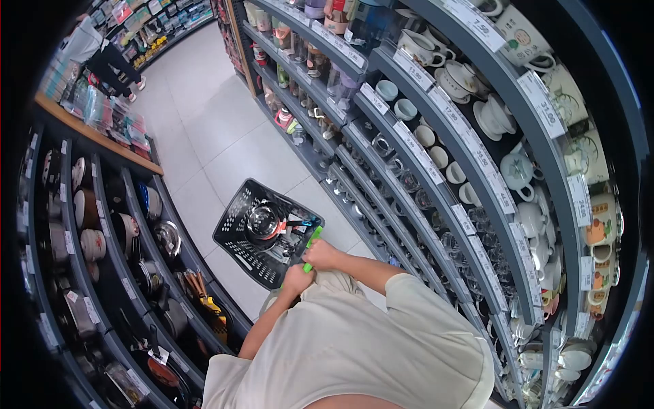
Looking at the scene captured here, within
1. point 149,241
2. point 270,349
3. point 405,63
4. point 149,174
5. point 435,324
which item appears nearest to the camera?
point 435,324

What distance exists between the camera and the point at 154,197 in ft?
3.605

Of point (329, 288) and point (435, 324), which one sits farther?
point (329, 288)

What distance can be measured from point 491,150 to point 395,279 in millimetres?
366

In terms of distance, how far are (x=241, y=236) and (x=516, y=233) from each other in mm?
1359

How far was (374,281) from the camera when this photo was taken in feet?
1.428

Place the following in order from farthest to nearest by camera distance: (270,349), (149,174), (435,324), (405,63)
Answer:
(149,174) > (405,63) > (270,349) > (435,324)

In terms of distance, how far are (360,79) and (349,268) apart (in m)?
0.499

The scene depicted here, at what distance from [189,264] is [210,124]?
114.1 cm

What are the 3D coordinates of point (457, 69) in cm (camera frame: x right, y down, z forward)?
(23.5, -26.9, 28.9)

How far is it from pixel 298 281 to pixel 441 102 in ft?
1.882

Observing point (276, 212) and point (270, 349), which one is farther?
point (276, 212)

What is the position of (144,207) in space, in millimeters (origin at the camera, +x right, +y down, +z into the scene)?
(-1258, 5, 934)

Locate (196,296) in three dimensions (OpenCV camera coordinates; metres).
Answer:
(-0.929, 0.594, 1.066)

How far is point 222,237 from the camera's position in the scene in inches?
37.18

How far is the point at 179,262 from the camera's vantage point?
1146 mm

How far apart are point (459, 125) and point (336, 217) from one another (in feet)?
4.208

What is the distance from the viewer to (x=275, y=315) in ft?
1.519

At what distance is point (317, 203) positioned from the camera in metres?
1.550

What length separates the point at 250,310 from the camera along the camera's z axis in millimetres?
1332

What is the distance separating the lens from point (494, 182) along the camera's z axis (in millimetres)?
327

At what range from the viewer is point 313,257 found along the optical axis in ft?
1.914

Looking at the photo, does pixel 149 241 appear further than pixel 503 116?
Yes
